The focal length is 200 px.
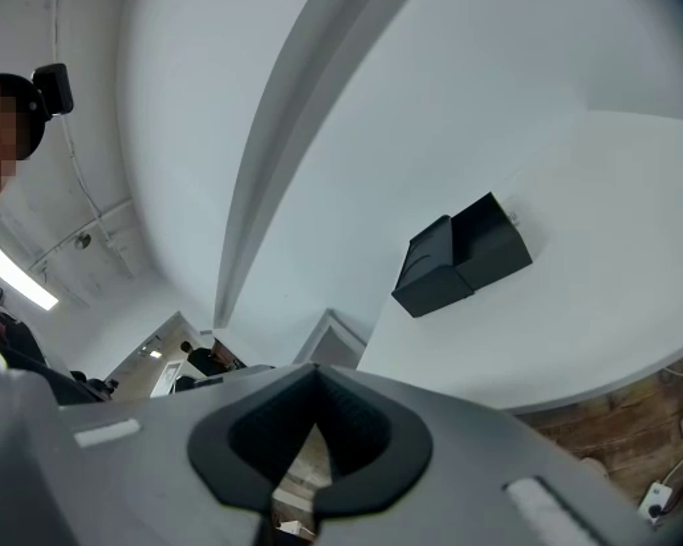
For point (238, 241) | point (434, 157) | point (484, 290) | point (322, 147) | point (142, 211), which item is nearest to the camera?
point (484, 290)

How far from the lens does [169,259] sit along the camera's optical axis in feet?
6.016

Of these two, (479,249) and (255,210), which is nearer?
(479,249)

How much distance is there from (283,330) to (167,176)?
1.505 m

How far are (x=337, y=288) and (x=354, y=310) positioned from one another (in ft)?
0.564

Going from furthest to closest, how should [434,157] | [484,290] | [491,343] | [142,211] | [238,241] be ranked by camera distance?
1. [142,211]
2. [238,241]
3. [434,157]
4. [484,290]
5. [491,343]

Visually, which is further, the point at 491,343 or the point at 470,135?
the point at 470,135

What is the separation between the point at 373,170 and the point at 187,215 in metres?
1.171

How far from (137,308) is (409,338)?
3981mm

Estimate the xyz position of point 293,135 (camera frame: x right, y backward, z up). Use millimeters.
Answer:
(-164, -627, 503)

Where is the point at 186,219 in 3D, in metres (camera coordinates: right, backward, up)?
(-1.023, -1.068, 0.359)

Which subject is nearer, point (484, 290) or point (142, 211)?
point (484, 290)

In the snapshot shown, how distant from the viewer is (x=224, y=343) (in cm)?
306.1

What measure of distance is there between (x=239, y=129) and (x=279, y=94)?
176mm

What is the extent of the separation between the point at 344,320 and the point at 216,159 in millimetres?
1070

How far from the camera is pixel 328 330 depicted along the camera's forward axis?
116.4 cm

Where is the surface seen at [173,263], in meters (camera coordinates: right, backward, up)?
(-1.922, -1.823, 0.107)

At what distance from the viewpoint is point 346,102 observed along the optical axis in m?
0.497

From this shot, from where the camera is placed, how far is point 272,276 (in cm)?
125.3

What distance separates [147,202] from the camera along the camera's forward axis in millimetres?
1262

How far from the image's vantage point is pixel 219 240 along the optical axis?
1014 mm

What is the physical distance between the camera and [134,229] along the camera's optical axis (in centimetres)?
181.4

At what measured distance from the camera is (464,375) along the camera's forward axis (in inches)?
9.15
